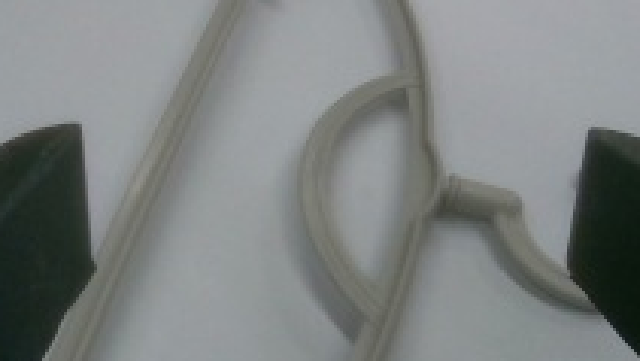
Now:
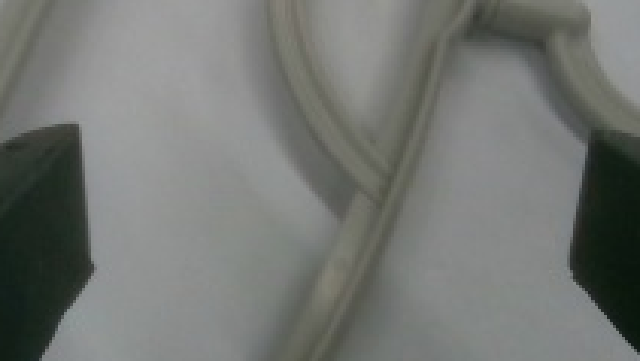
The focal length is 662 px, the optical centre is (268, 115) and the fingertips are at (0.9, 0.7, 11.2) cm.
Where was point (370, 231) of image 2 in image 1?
[374, 348]
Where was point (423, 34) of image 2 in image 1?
[405, 218]
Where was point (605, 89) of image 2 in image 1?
[537, 254]
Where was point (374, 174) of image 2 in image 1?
[375, 308]
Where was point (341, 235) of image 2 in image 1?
[353, 351]
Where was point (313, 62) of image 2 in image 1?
[331, 233]
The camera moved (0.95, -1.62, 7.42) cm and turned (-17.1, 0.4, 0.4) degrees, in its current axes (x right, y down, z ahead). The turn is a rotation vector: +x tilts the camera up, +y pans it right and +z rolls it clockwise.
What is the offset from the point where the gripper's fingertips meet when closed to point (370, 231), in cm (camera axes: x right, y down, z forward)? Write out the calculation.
In image 1: (374, 348)
Lens distortion: small
Corrected for the turn = (374, 348) rotated by (17.1, -0.4, -0.4) degrees = (364, 141)
Shift in y = 141 − 231 = -90 px
Pixels from centre = 141 − 115 = 26 px
Depth = (focal length × move down − pixels from centre × move ahead) ÷ shift = (662 × (-1.62) − 26 × 7.42) ÷ (-90) = (-1072.44 − 192.92) ÷ (-90) = -1265.36 ÷ (-90) = 14.1 cm
Right of the camera = (x − centre x) × depth ÷ focal length = (370 − 268) × 14.1 ÷ 662 = 2.2 cm
Down from the camera = (y − centre y) × depth ÷ focal length = (231 − 115) × 14.1 ÷ 662 = 2.5 cm
From the fingertips = (right, down, depth) − fingertips = (2.2, 2.5, 14.1) − (0.9, 0.7, 11.2) = (1.3, 1.8, 2.9) cm
Would the fingertips close on that exact spot? no
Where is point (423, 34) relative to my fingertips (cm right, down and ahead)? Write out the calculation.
In image 1: (405, 218)
Lens distortion: small
Corrected for the turn = (405, 218) rotated by (17.1, -0.4, -0.4) degrees = (400, 18)
Shift in x = 400 − 423 = -23 px
Pixels from centre = 400 − 268 = 132 px
Depth = (focal length × move right − pixels from centre × move ahead) ÷ shift = (662 × 0.95 − 132 × 7.42) ÷ (-23) = (628.9 − 979.44) ÷ (-23) = -350.54 ÷ (-23) = 15.2 cm
Right of the camera = (x − centre x) × depth ÷ focal length = (423 − 268) × 15.2 ÷ 662 = 3.6 cm
Down from the camera = (y − centre y) × depth ÷ focal length = (34 − 115) × 15.2 ÷ 662 = -1.9 cm
From the fingertips = (right, down, depth) − fingertips = (3.6, -1.9, 15.2) − (0.9, 0.7, 11.2) = (2.7, -2.6, 4.0) cm
Would the fingertips close on that exact spot? no
